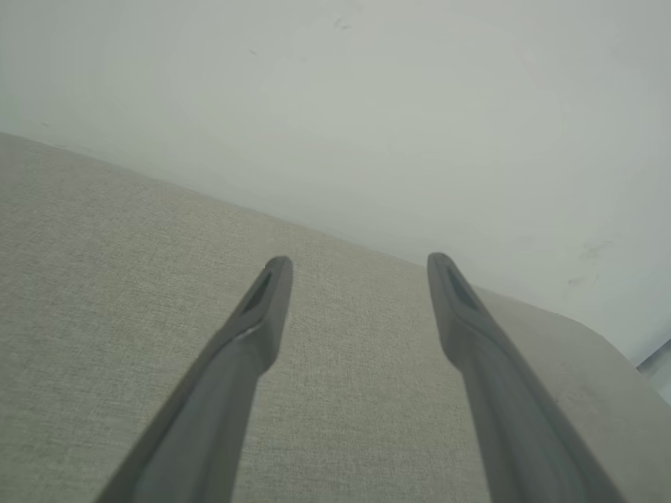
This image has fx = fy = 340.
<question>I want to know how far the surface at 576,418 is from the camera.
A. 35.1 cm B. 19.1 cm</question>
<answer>A</answer>
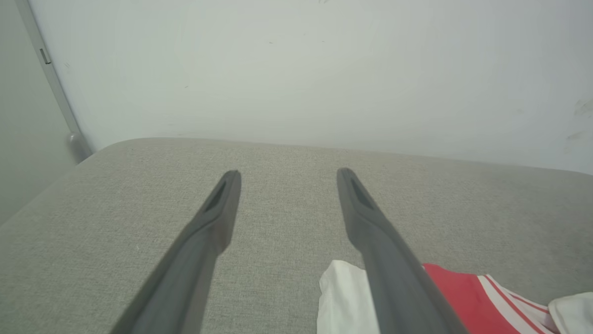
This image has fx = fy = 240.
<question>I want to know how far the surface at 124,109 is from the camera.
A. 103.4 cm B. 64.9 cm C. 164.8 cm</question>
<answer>B</answer>
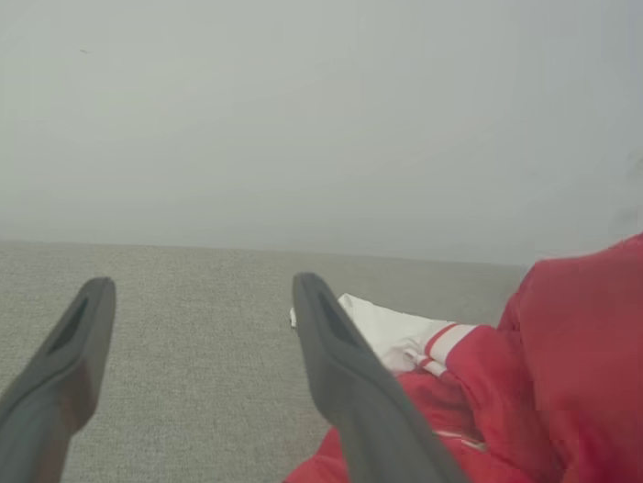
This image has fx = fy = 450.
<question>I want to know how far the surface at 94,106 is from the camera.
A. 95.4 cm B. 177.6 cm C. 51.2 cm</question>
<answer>C</answer>
